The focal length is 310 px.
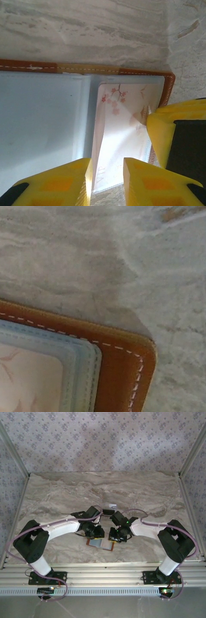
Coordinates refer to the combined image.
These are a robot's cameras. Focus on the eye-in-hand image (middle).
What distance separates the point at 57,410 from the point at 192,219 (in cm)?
5.8

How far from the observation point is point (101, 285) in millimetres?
76

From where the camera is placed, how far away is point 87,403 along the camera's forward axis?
0.083 m

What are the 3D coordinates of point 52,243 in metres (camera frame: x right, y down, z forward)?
(-0.013, -0.016, 0.075)

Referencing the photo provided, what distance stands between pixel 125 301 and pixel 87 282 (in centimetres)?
1.0

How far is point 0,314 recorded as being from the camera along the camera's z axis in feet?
0.275

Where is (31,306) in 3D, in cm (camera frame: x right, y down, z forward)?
(-2.0, -0.1, 8.4)

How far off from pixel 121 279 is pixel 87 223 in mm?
15

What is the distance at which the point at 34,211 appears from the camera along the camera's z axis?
0.073 meters

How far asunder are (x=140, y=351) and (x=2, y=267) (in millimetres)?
43

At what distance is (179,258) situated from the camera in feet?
0.227

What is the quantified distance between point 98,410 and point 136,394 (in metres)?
0.012

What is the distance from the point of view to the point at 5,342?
8.0 centimetres

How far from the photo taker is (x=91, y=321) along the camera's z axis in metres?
0.080

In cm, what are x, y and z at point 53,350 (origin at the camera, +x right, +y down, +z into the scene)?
(-1.3, 1.1, 7.7)

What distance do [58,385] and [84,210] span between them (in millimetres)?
44

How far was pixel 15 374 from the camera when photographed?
0.270 ft

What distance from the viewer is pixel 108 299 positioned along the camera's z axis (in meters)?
0.077
